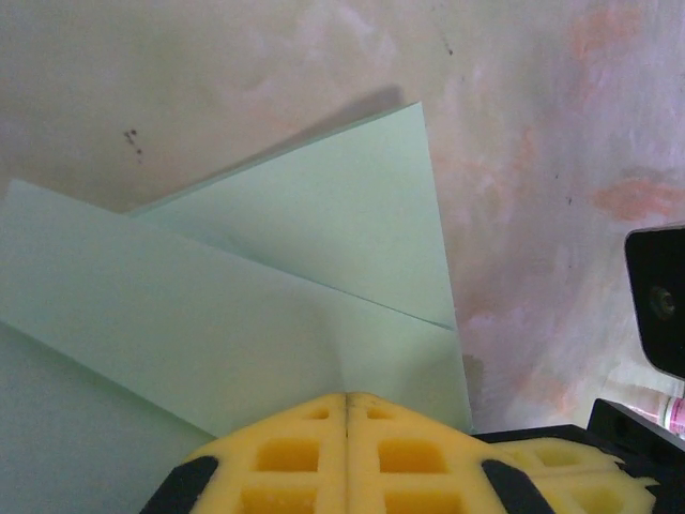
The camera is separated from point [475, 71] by 4 inches.
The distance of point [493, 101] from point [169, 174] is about 4 inches.
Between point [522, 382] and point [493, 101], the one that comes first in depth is point [493, 101].
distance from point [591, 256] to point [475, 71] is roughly 5 inches
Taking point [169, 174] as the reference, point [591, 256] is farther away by 5 inches.
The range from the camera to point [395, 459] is 3 inches.
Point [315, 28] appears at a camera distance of 3 inches.
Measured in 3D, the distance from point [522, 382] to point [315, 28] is 6 inches.
